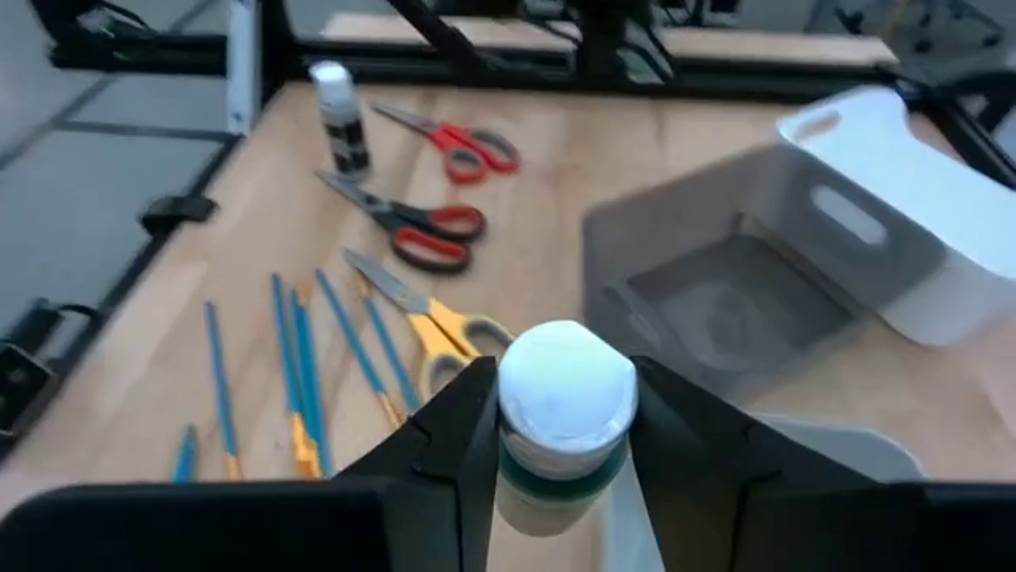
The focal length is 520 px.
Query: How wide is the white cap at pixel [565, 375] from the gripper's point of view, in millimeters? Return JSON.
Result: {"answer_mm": 26}
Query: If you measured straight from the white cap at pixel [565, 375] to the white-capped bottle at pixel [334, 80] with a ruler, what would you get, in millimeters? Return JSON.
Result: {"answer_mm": 391}
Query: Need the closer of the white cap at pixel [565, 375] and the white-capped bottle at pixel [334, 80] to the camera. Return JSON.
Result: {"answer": "white cap"}
